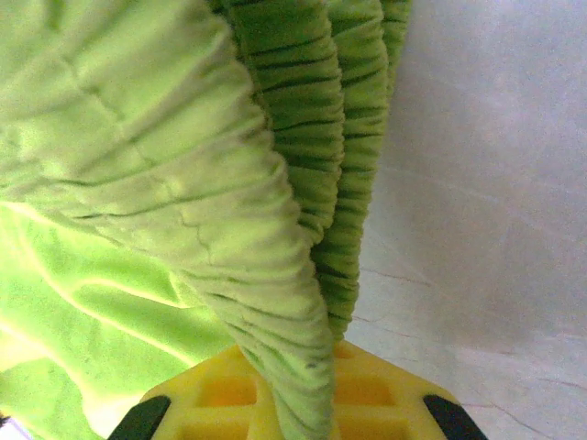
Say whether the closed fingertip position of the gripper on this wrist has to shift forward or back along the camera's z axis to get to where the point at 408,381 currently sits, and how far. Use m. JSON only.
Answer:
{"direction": "back", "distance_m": 0.026}

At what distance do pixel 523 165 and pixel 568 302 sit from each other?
0.100ft

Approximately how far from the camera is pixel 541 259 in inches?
2.90

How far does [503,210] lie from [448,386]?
5.2 centimetres

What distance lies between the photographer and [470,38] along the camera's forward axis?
0.221ft

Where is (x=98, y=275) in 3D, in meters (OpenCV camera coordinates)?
(-0.065, 0.019, 0.122)

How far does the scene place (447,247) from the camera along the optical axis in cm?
8.4

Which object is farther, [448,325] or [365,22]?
[448,325]

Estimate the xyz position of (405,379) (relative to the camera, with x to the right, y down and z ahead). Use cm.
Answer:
(2.2, 3.0, 6.8)

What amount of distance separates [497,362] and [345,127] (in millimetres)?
68

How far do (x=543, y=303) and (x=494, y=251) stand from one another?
0.58 inches

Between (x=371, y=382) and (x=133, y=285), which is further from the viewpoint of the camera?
(x=133, y=285)

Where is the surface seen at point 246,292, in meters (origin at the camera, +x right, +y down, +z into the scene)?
(-0.007, 0.011, 0.058)

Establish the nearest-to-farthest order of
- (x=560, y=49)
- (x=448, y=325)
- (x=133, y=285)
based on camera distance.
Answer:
(x=560, y=49) < (x=448, y=325) < (x=133, y=285)

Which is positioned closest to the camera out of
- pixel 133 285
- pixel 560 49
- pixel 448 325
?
pixel 560 49

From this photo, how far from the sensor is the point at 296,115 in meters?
0.068

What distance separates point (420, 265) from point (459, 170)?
0.084ft

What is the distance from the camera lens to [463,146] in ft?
0.244

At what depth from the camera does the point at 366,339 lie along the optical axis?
0.353 ft

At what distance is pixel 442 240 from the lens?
8.4 centimetres

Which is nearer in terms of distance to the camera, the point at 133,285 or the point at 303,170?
the point at 303,170

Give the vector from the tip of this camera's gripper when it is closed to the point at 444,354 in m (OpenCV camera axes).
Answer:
(0.039, 0.000, 0.002)

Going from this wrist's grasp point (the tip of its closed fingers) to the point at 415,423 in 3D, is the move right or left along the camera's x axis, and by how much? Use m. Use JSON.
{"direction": "right", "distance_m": 0.018}

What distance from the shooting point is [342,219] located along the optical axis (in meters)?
0.075

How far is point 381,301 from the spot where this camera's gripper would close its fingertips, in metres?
0.028

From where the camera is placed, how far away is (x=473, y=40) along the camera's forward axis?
0.221 ft
